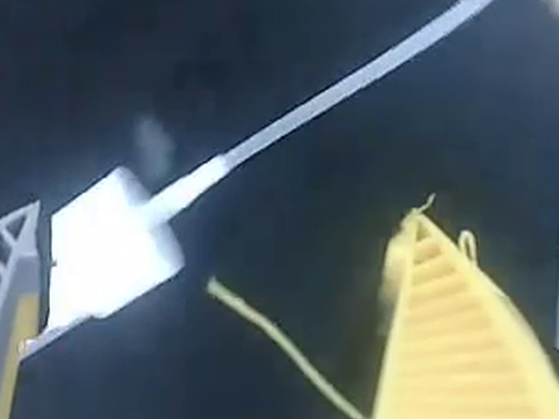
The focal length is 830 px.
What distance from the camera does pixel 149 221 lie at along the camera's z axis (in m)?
0.177

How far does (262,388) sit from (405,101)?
65 millimetres

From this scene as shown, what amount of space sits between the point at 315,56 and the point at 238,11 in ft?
0.063

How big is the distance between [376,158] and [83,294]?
0.221 feet

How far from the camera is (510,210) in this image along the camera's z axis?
0.574ft

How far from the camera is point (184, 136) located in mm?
178

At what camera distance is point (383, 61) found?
17.7 cm

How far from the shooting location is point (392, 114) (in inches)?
6.93

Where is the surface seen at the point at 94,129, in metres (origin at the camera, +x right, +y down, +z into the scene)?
(-0.040, -0.017, 0.178)

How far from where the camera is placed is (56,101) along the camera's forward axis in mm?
179

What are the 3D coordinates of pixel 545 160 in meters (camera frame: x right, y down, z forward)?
(0.051, -0.010, 0.175)

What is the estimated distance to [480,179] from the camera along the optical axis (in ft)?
0.575

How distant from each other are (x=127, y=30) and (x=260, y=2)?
3.0 cm

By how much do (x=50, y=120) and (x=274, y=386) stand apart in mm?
73

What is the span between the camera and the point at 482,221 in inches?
6.90

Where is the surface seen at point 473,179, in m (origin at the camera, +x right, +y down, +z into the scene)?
(0.038, -0.006, 0.175)

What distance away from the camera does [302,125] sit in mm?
177

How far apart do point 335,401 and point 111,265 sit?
5.2 centimetres
